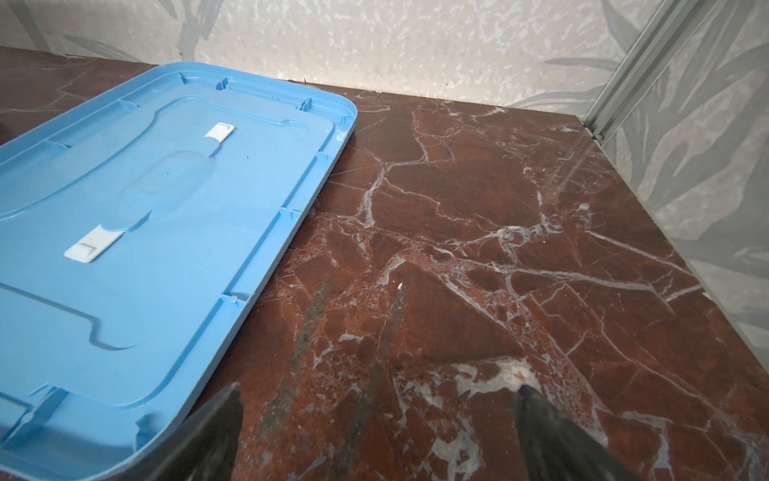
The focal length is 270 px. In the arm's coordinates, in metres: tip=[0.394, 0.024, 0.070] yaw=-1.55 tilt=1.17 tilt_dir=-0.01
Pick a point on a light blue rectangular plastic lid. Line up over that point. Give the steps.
Light blue rectangular plastic lid: at (118, 329)
Going straight down, the gripper lands at: (362, 427)
Error right in the image ≈ -0.140 m
Error up in the image ≈ 0.042 m
Image right, in the arm's axes = (cos(yaw), sin(yaw)) = (cos(-1.55), sin(-1.55)) = (0.021, -1.000)
Image up, in the arm's axes = (-sin(yaw), cos(yaw)) = (1.000, 0.021)
Move = error right * image right + error up * image up = -0.140 * (0.021, -1.000) + 0.042 * (1.000, 0.021) = (0.039, 0.141) m
Goal = tip + move = (0.394, 0.024) + (0.039, 0.141) = (0.433, 0.165) m
Distance to move = sqrt(0.039^2 + 0.141^2) = 0.146 m
Already lined up (within 0.02 m)? 0.146 >= 0.02, so no
